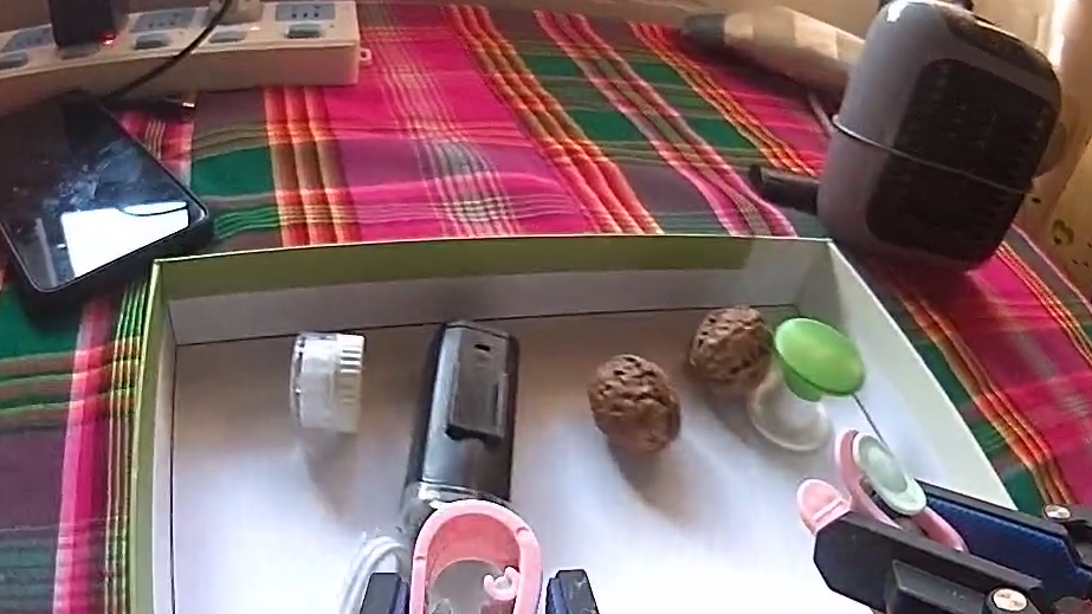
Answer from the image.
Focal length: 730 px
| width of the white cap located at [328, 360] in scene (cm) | 2 |
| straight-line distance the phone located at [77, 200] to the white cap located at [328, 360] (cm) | 15 |
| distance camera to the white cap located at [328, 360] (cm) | 19 |
